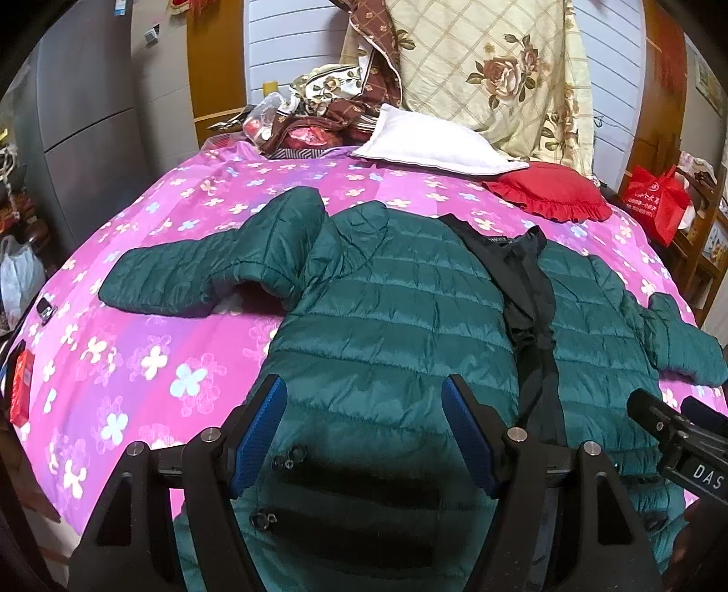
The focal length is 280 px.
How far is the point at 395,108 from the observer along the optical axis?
2.523 feet

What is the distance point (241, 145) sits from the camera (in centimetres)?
72.4

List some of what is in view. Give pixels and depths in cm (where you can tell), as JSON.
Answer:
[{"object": "white pillow", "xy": [432, 141], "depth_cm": 60.1}, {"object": "dark green quilted jacket", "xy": [401, 310], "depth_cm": 25.7}, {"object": "pink flowered bed cover", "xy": [150, 360], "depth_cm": 23.3}, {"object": "grey cabinet", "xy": [82, 114]}, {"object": "flowered quilt", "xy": [492, 68]}, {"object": "red frilled cushion", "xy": [551, 191], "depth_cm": 49.4}]

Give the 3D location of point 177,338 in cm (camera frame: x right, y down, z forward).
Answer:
(-20.5, 3.6, 25.7)

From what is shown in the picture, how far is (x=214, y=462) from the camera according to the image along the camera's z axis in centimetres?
6.3

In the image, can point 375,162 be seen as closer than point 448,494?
No

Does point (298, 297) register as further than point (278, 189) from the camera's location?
No

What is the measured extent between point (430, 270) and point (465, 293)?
4.7cm

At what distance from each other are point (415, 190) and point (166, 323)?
1.630 feet

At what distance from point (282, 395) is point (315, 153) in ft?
2.710

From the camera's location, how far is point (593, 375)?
0.669 feet

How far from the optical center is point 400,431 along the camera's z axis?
178mm

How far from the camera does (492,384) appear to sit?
0.204m

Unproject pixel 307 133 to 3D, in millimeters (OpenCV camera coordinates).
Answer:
(-175, -532, 738)

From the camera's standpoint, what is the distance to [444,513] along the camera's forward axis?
132 mm

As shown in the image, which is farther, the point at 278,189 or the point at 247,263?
the point at 278,189

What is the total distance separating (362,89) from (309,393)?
3.123 ft

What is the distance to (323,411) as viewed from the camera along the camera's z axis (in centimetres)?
18.7
